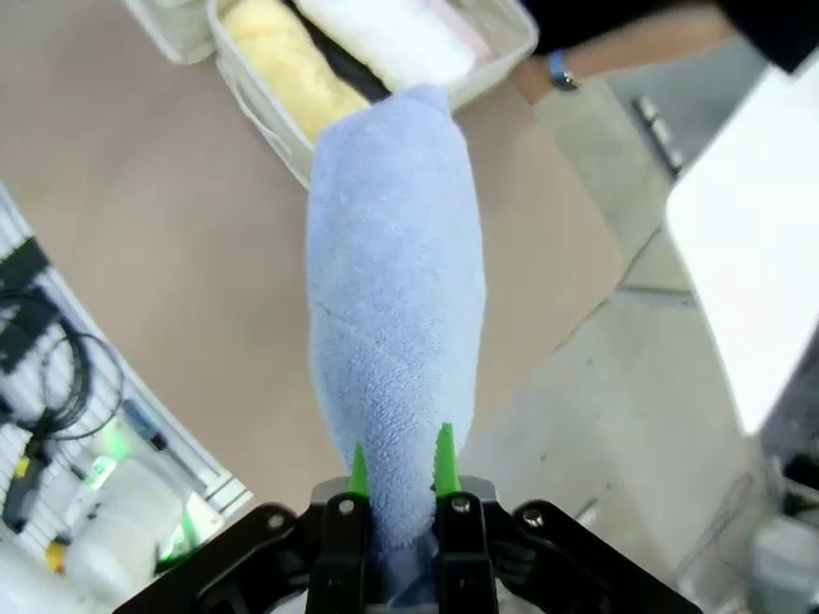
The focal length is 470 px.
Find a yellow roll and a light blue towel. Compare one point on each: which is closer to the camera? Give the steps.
Yellow roll: pixel (271, 37), depth ~ 37.9 cm
Light blue towel: pixel (397, 291), depth ~ 15.6 cm
Compare the depths: 15.6 < 37.9
Closer to the camera: light blue towel
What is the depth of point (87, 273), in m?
0.441
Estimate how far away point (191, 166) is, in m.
0.464
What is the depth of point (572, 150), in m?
1.610
